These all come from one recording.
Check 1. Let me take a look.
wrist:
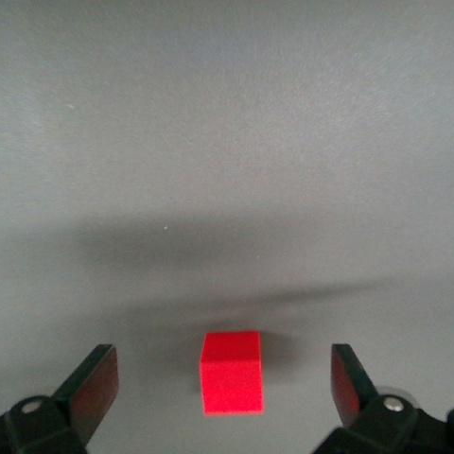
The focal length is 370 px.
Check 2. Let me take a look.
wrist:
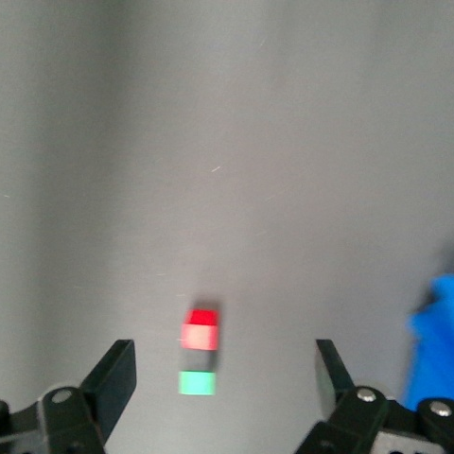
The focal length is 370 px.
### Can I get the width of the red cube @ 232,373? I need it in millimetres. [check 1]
35 mm

